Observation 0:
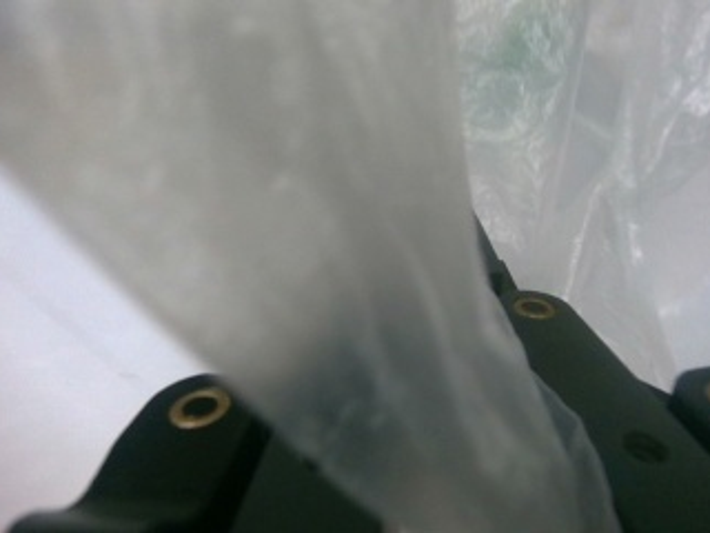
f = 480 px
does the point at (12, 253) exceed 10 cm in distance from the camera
Yes.
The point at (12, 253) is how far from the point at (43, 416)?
Approximately 7.9 cm.
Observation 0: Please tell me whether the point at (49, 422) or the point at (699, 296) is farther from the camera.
The point at (49, 422).
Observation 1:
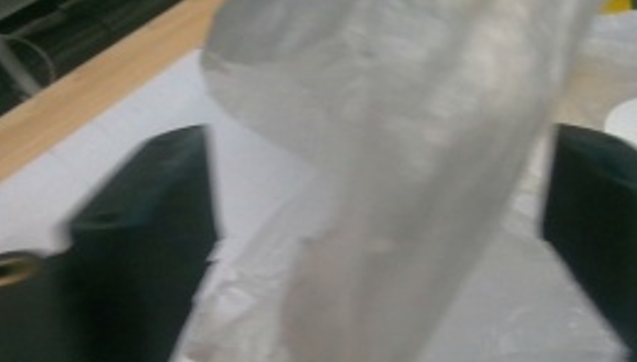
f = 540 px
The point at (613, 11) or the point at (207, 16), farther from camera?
The point at (207, 16).
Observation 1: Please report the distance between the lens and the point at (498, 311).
Approximately 21.3 cm.
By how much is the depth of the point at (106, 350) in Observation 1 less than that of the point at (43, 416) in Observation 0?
11.1 cm.
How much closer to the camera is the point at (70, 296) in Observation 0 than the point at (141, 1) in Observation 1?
161.9 cm.
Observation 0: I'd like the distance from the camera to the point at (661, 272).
Approximately 14.9 cm.
